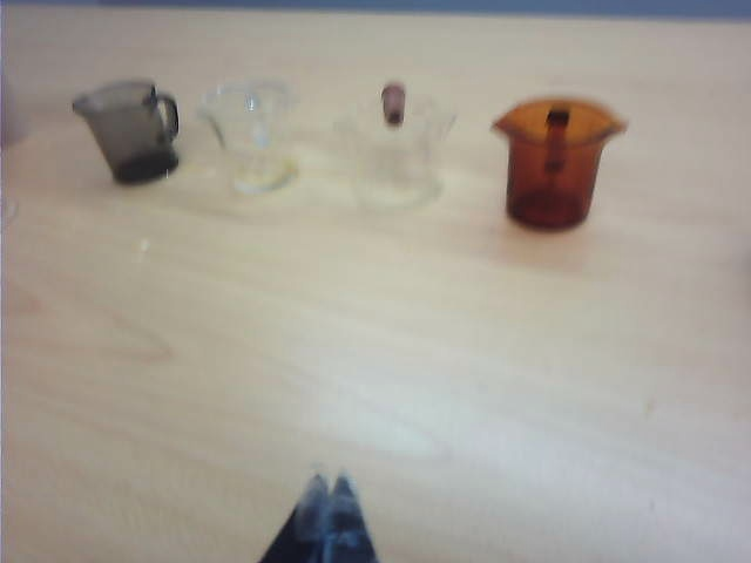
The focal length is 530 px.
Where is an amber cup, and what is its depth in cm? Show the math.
Pixel: (559, 135)
Opposite edges: (559, 99), (559, 228)
Size in pixels = 228 - 99 = 129 px
Actual size ~ 7.7 cm
Distance from the camera = focal length * actual size / size in pixels = 530 * 7.7 / 129 = 31.6 cm
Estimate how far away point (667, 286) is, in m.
0.28
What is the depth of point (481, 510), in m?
0.20
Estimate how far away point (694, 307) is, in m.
0.27
